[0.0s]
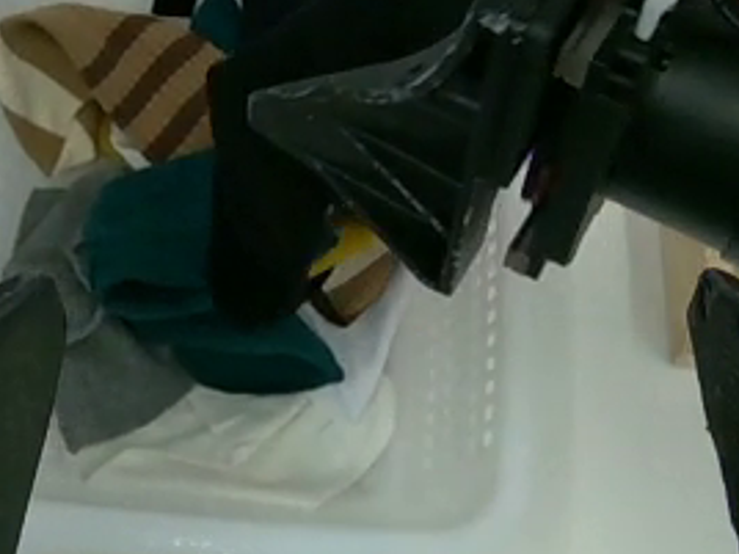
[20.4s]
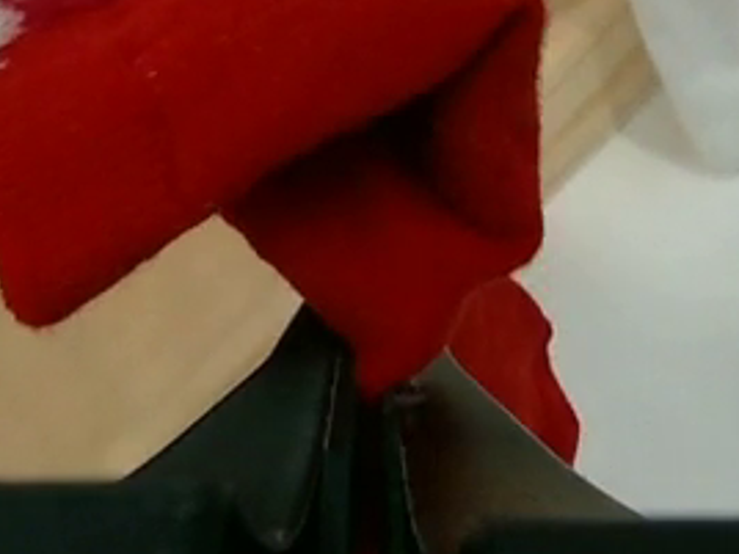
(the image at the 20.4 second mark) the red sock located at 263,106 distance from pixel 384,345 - 1.0 inches
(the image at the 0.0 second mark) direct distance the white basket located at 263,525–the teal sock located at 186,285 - 4.3 inches
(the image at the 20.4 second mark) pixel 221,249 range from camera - 17.8 inches
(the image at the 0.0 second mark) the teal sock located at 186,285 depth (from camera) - 18.0 inches
